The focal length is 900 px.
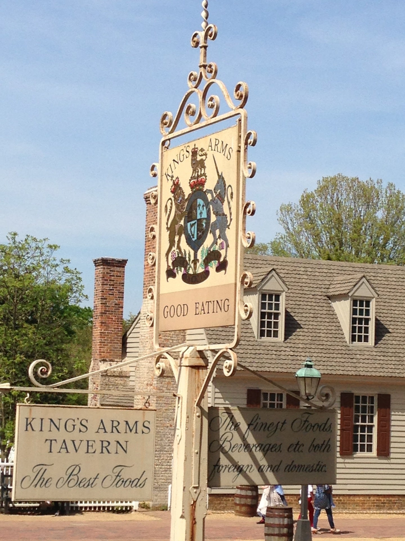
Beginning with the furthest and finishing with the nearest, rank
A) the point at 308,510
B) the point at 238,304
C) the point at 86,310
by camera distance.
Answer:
the point at 86,310 > the point at 308,510 > the point at 238,304

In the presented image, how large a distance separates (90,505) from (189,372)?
1579cm

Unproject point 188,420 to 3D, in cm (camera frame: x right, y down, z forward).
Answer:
(-11, 125, 750)

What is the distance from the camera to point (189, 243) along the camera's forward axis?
7930 mm

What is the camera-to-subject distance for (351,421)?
2420cm

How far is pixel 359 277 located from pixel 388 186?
23646mm

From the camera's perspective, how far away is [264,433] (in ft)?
25.7

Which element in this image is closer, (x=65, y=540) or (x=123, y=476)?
(x=123, y=476)

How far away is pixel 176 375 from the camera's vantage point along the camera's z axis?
7828mm

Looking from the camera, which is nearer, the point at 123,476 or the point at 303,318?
the point at 123,476

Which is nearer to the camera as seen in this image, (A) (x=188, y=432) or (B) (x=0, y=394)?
(A) (x=188, y=432)

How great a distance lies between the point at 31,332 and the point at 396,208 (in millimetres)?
23668

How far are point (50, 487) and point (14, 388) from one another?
0.88 m

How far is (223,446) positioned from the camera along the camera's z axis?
7590 mm

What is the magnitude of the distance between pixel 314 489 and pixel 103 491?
15.1 meters

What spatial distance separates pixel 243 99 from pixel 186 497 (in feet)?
10.8

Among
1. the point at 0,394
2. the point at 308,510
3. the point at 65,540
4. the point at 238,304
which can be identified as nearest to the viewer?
the point at 238,304

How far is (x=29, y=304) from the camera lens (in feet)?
103

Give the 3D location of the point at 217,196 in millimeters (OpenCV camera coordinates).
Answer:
(127, -628, 7621)

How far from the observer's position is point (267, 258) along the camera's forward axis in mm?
25891

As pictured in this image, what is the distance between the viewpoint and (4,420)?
30672 millimetres

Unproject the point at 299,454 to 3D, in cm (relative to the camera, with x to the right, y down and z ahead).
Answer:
(85, 161, 791)

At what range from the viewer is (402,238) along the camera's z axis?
46719 mm
